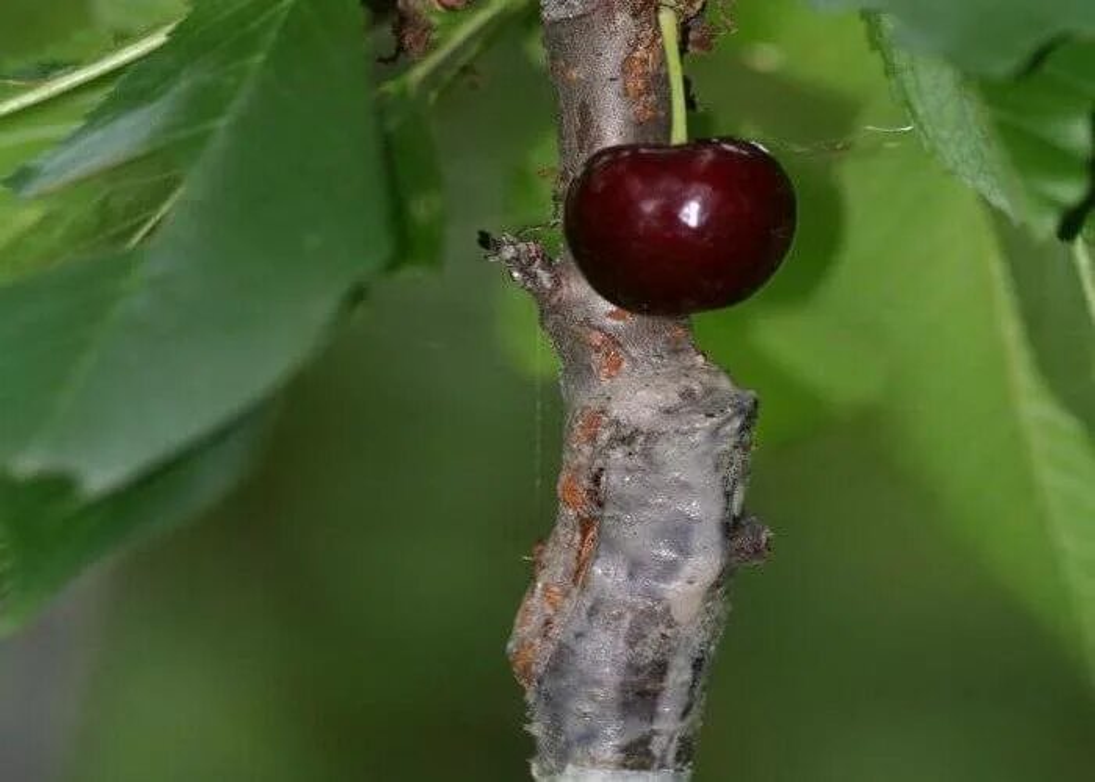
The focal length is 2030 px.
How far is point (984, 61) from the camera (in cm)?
18.5
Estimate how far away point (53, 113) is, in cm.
27.2
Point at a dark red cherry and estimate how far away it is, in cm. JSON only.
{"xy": [679, 224], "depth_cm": 21.6}
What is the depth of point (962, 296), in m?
0.32
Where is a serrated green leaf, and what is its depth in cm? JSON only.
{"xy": [1006, 127], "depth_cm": 23.3}
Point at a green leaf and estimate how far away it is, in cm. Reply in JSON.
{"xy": [415, 180], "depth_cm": 28.0}
